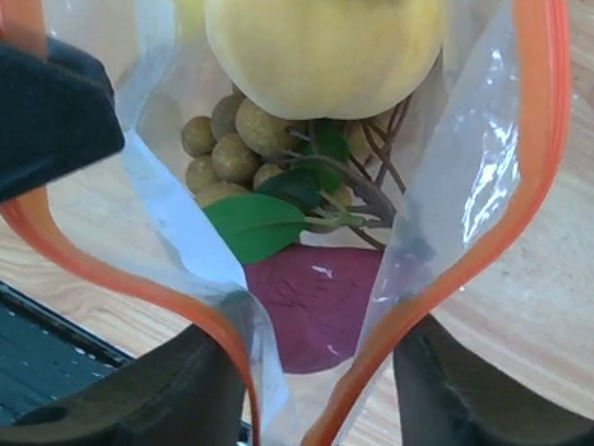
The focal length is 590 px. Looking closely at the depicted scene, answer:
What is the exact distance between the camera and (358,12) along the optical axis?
17.5 cm

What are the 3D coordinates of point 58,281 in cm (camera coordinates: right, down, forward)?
(-14.8, 3.7, 38.0)

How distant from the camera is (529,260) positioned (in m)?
0.315

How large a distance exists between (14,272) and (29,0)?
327mm

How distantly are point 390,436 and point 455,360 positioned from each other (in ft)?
0.066

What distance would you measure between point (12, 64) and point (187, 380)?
54mm

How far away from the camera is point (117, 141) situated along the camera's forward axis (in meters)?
0.106

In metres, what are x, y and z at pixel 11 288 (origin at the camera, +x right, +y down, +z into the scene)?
(-0.183, 0.043, 0.393)

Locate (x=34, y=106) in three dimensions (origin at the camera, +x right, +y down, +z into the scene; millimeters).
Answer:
(-41, -18, 96)

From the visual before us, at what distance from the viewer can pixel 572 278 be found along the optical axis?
0.311m

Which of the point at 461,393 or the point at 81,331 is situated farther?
the point at 81,331

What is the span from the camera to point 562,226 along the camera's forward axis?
0.309 metres

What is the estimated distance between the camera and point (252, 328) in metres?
0.123

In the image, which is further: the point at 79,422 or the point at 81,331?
the point at 81,331

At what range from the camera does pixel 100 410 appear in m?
0.079

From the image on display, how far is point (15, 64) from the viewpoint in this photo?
92 millimetres

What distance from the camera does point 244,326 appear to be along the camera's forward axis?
0.399 feet

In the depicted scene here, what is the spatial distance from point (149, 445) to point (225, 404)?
0.032 meters

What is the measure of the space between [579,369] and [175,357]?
28.2cm
